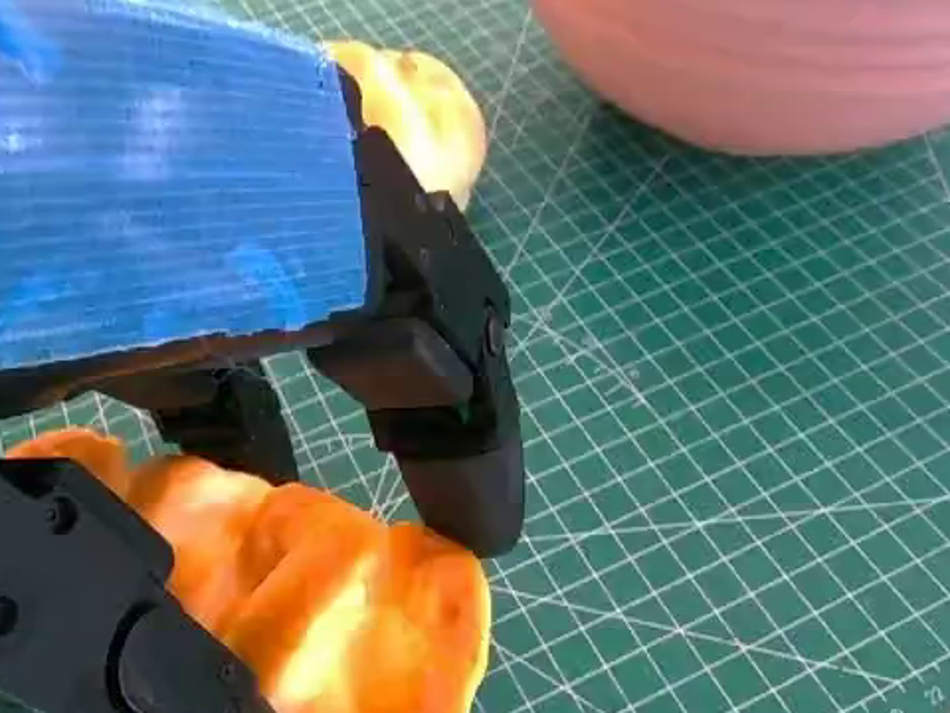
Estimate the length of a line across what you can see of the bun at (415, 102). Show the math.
True size ≈ 5.2 cm
Opposite edges: (363, 42), (478, 175)
Size in the image = √((478 − 363)² + (175 − 42)²) = 176 px
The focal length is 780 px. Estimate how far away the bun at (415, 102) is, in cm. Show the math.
Distance = focal length × true size ÷ size in the image = 780 × 5.2 ÷ 176 = 23.0 cm
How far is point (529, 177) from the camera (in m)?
0.26
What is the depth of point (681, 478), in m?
0.19
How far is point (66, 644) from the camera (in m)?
0.08
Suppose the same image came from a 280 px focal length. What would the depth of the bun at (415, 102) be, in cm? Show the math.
Distance = focal length × true size ÷ size in the image = 280 × 5.2 ÷ 176 = 8.3 cm
